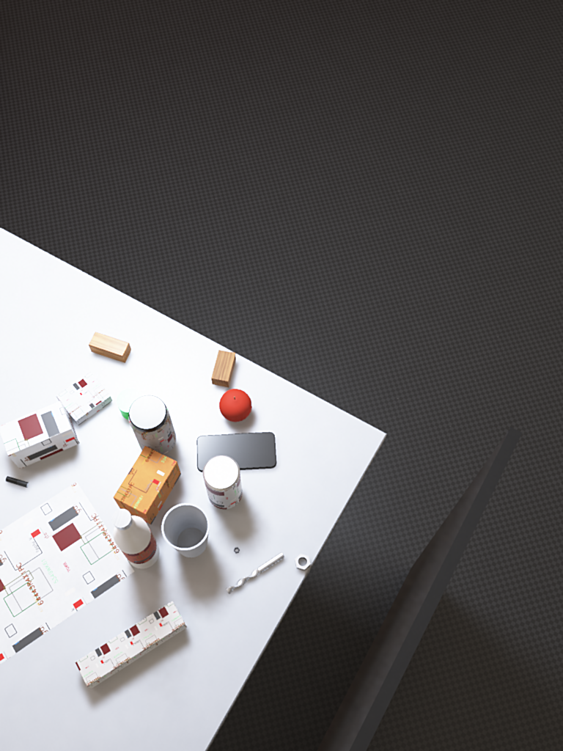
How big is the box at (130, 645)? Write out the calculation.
Real size ~ 18.8 cm
Edge pixels: (82, 676), (180, 614)
Apparent size = sqrt((180 - 82)**2 + (676 - 614)**2) = 116 px
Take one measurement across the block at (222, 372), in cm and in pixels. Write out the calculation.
Real size ~ 7.1 cm
Edge pixels: (219, 385), (228, 351)
Apparent size = sqrt((228 - 219)**2 + (385 - 351)**2) = 35 px
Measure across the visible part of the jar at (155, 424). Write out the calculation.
Real size ~ 6.9 cm
Edge pixels: (134, 432), (170, 419)
Apparent size = sqrt((170 - 134)**2 + (432 - 419)**2) = 38 px
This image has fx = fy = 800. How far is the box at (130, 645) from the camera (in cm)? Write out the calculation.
Depth = focal length * real size / apparent size = 800 * 18.8 / 116 = 129.7 cm
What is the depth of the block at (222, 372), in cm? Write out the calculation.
Depth = focal length * real size / apparent size = 800 * 7.1 / 35 = 162.3 cm
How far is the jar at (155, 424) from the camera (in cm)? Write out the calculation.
Depth = focal length * real size / apparent size = 800 * 6.9 / 38 = 145.3 cm
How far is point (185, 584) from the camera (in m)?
1.448
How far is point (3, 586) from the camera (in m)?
1.444
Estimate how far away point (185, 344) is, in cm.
165.9
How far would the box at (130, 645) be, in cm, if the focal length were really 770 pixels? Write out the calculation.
Depth = focal length * real size / apparent size = 770 * 18.8 / 116 = 124.8 cm
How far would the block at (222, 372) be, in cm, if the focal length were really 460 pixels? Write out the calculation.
Depth = focal length * real size / apparent size = 460 * 7.1 / 35 = 93.3 cm
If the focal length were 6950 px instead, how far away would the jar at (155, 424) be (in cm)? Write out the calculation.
Depth = focal length * real size / apparent size = 6950 * 6.9 / 38 = 1262.0 cm
